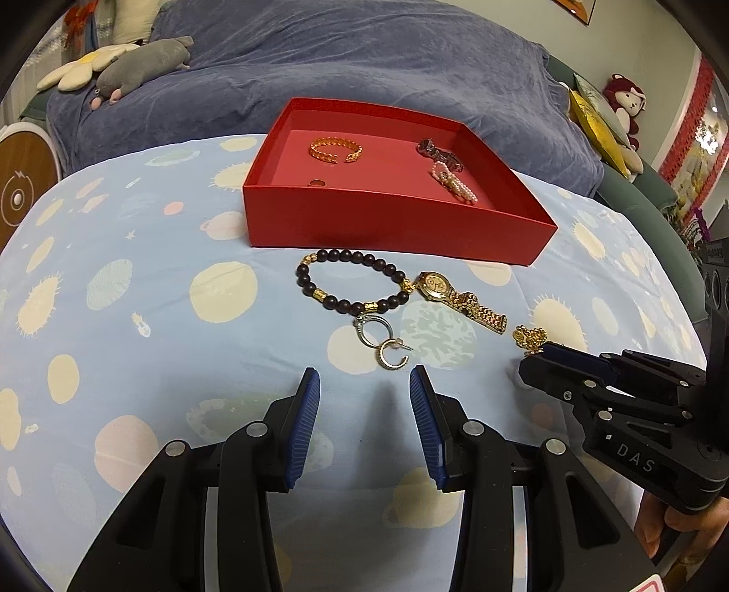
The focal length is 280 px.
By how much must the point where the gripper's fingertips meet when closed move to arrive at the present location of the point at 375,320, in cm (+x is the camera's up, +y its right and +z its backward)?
(2.6, 0.6, -3.8)

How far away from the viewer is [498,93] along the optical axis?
0.847 meters

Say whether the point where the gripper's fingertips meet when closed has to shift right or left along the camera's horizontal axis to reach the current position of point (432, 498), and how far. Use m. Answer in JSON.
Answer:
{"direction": "right", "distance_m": 0.033}

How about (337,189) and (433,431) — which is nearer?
(433,431)

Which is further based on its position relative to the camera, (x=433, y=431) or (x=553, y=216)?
(x=553, y=216)

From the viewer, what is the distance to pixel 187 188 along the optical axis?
214 millimetres

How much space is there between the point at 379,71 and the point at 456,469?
105.4 centimetres

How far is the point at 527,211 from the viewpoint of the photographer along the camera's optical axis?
22.6cm

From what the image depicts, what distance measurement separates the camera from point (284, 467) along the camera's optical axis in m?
0.067

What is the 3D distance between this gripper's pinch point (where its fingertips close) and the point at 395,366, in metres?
0.026

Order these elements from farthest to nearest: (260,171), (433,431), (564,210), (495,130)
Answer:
(495,130) → (564,210) → (260,171) → (433,431)

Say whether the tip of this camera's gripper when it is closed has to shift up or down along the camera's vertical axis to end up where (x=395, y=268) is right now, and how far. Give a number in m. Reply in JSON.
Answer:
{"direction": "up", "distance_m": 0.061}

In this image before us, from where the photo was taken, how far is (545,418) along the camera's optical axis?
5.76 inches

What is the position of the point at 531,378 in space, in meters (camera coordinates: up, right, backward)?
(-0.042, 0.096, -0.140)

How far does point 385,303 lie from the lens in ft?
0.557

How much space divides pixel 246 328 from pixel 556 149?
3.835 feet

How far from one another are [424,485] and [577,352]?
0.120 m

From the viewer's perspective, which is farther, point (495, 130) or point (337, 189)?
point (495, 130)

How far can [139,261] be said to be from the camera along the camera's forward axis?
6.25 inches

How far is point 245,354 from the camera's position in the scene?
14.0 centimetres

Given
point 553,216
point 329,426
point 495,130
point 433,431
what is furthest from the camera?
point 495,130

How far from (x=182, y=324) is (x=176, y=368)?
0.028m

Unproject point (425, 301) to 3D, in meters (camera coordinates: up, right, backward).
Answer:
(0.003, 0.039, -0.184)

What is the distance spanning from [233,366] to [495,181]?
307 mm

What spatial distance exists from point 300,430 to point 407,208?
14.3cm

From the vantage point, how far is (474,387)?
0.153 metres

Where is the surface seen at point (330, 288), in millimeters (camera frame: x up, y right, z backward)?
(11, -22, -176)
